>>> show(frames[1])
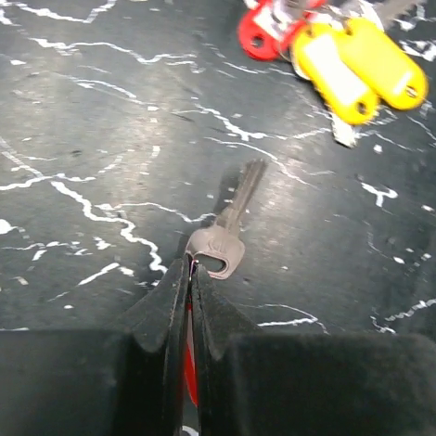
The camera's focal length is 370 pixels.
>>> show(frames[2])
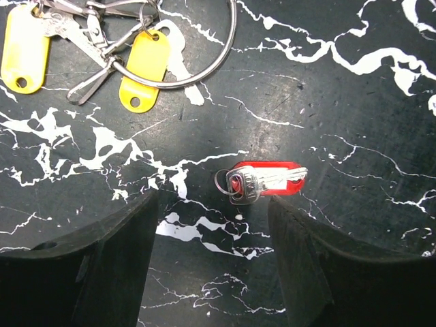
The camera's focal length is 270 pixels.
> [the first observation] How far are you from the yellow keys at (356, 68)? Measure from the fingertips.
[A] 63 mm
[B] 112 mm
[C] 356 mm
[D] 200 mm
B
